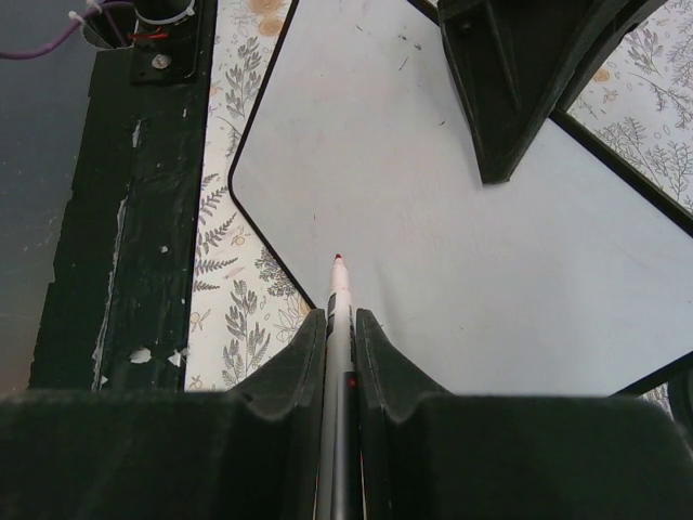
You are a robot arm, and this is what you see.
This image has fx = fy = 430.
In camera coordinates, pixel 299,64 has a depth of 28 cm.
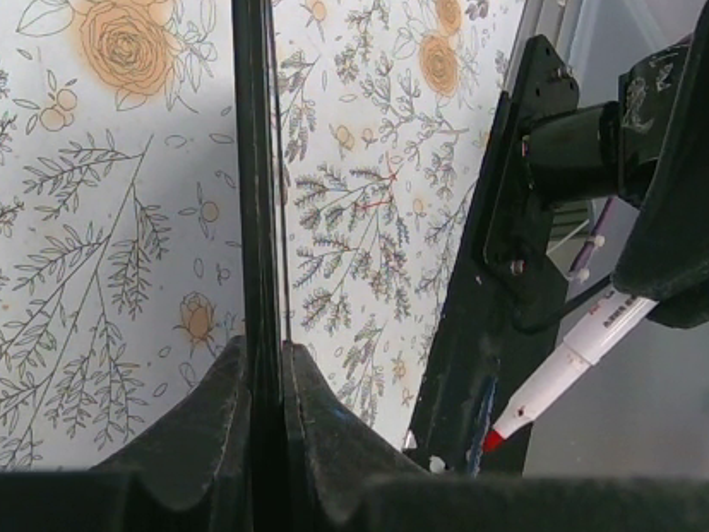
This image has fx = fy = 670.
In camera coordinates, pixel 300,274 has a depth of 33 cm.
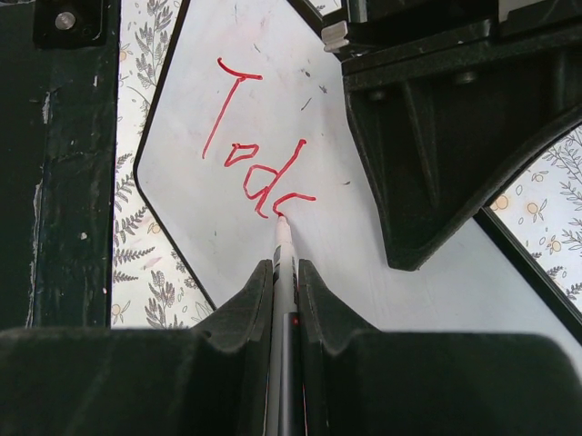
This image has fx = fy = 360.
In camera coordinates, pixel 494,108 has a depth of 10 cm.
